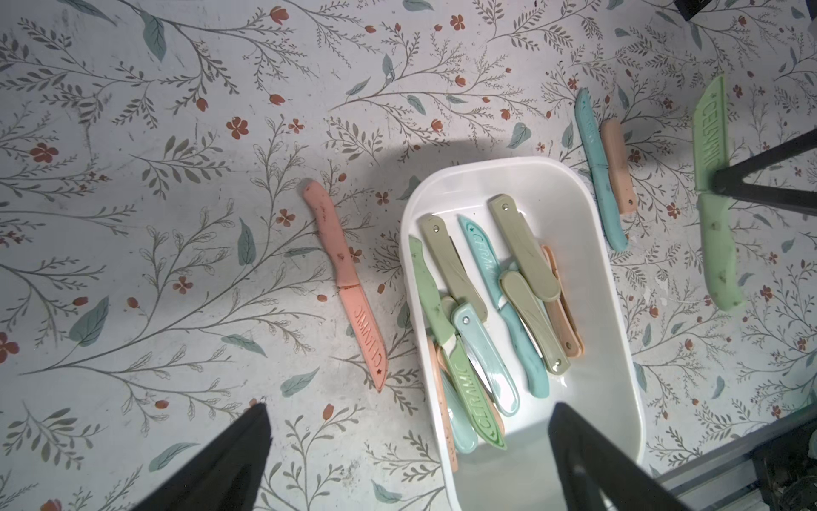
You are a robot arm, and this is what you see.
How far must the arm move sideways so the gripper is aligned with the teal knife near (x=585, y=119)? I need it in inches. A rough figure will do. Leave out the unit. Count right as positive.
+8
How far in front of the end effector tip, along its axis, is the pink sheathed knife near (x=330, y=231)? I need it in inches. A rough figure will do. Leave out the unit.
6
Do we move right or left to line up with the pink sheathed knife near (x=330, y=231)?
left
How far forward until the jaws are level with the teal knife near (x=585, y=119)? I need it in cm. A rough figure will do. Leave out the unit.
28
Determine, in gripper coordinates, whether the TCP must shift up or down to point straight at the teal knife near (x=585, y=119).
up
